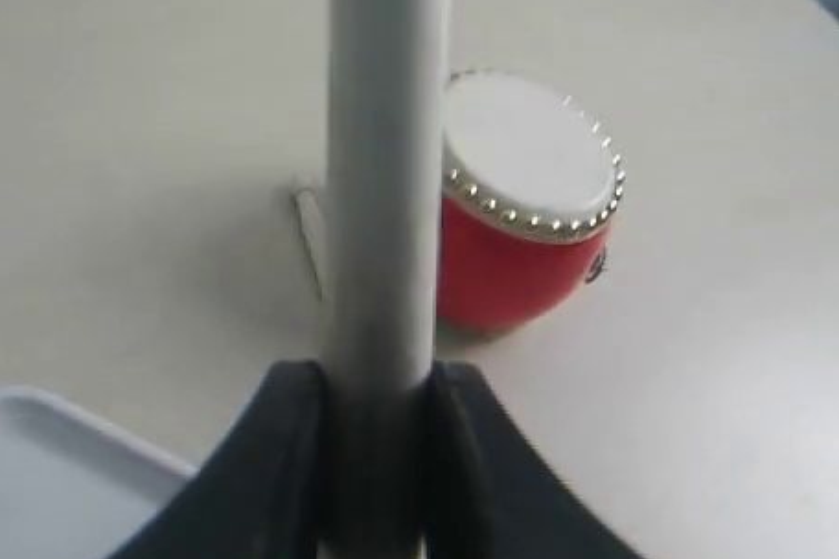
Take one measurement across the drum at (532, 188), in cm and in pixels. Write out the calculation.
True size ≈ 13.5 cm
Opposite edges: (529, 318), (536, 83)
Size in the image = √((536 − 529)² + (318 − 83)²) = 235 px
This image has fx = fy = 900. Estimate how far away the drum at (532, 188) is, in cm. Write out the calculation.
Distance = focal length × true size ÷ size in the image = 900 × 13.5 ÷ 235 = 51.7 cm
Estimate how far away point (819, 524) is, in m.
0.509
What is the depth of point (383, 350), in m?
0.101
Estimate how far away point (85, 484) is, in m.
0.403
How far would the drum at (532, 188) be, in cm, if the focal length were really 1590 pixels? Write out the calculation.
Distance = focal length × true size ÷ size in the image = 1590 × 13.5 ÷ 235 = 91.3 cm
